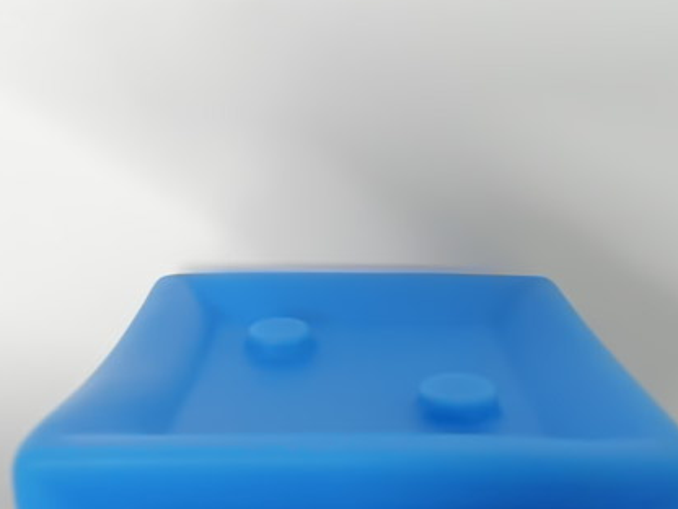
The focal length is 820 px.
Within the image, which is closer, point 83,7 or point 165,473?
point 165,473

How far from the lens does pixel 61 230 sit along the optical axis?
118 mm

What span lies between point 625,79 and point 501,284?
0.032m

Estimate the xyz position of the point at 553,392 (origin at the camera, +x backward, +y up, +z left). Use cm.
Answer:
(-8.0, -1.4, -2.1)

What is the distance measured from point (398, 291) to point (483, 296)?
0.011 m

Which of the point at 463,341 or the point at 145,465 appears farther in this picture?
the point at 463,341

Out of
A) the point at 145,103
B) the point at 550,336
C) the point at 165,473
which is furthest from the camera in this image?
the point at 145,103

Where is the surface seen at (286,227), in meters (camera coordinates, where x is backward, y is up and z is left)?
(-0.117, 0.004, 0.007)

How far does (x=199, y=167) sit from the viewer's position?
11.5 centimetres

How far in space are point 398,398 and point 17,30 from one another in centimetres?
7.2

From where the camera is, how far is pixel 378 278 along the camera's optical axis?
0.106m

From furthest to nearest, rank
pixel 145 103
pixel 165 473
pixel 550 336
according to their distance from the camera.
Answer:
pixel 145 103, pixel 550 336, pixel 165 473

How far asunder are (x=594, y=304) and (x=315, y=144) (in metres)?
0.046

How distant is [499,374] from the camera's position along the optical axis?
3.37 inches

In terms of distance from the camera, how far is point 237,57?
0.112 metres

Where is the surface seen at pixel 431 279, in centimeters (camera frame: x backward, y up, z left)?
(-10.7, -0.3, -1.2)

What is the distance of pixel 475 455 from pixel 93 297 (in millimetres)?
72

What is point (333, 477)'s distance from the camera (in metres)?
0.066

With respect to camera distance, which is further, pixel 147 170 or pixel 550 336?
pixel 147 170

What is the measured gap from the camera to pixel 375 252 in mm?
117

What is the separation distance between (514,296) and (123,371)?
5.1cm

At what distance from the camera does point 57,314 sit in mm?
121

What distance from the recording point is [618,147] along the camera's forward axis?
112 millimetres
